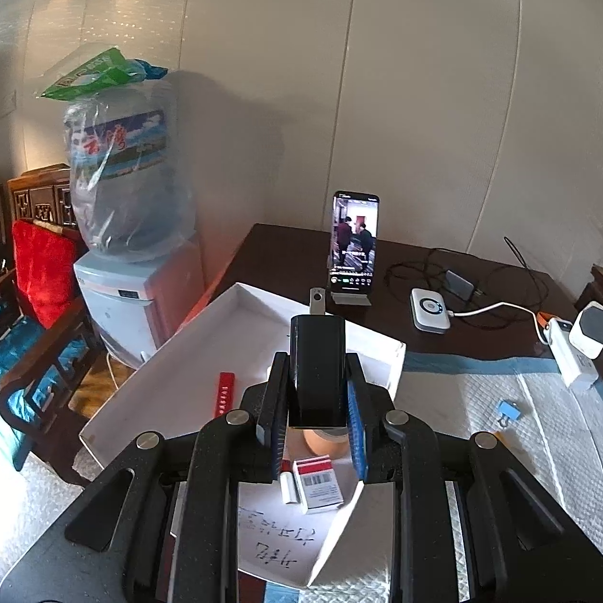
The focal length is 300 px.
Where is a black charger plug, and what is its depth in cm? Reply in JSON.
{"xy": [317, 364], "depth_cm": 10.8}
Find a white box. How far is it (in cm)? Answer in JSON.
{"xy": [184, 364], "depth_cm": 33.5}
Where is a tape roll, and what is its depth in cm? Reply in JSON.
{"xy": [325, 443], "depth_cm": 24.0}
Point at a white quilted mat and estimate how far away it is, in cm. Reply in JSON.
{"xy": [486, 411], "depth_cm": 31.9}
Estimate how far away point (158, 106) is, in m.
0.43
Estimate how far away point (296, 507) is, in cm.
22.0
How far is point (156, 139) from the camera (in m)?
0.47
